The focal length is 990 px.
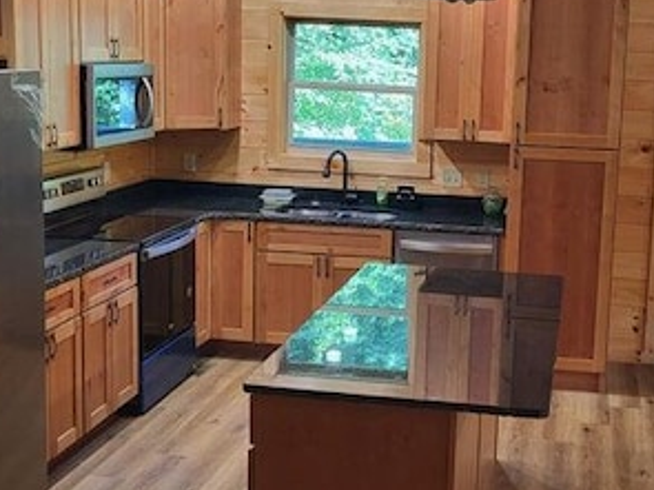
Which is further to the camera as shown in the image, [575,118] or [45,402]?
[575,118]

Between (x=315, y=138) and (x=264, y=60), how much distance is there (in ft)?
1.86

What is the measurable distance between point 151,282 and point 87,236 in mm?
379

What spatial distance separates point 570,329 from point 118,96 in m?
2.67

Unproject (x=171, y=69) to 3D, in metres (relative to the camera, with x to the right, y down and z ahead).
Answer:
(-0.87, -1.00, 5.71)

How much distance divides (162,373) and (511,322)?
2460 mm

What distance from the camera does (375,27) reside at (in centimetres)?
599

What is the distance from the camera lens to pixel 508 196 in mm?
5350

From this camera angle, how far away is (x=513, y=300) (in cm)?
355

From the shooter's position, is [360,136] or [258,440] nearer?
[258,440]

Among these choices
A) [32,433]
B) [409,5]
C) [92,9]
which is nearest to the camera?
[32,433]

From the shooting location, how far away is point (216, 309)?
5839 millimetres

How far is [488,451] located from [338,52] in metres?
2.98

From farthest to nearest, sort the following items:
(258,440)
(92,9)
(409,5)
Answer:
1. (409,5)
2. (92,9)
3. (258,440)

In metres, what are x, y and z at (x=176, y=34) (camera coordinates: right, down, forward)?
(-0.85, -1.20, 5.71)

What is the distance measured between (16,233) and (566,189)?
113 inches

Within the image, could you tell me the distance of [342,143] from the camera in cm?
615

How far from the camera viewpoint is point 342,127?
6.16m

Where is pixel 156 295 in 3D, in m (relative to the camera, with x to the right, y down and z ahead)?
(-0.84, 0.25, 5.07)

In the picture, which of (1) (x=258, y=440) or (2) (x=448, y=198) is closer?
(1) (x=258, y=440)

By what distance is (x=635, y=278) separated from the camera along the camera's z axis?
19.1 ft

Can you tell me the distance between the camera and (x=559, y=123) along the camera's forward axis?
5092 mm

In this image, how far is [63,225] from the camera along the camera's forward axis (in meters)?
5.15
